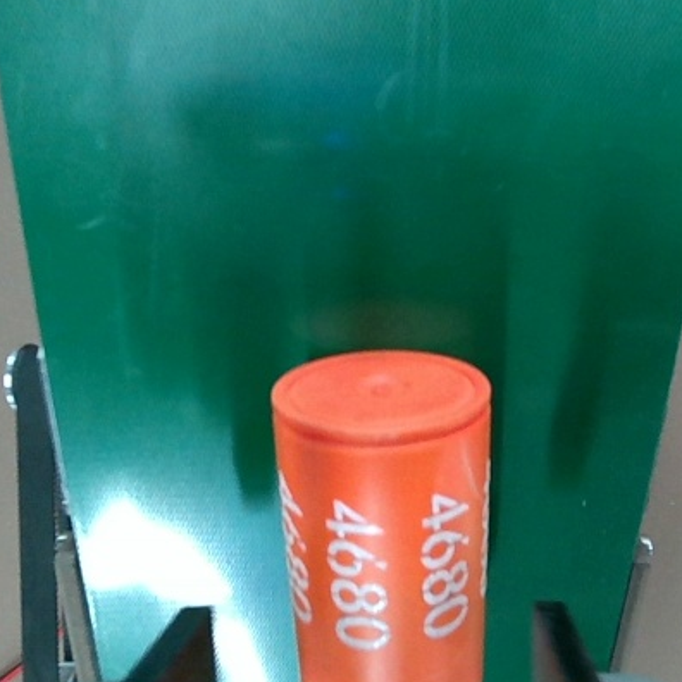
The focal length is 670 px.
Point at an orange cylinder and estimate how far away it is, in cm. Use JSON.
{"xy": [381, 429], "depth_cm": 12.1}
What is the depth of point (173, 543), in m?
0.17
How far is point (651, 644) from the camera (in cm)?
28.8
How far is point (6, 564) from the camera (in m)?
0.25
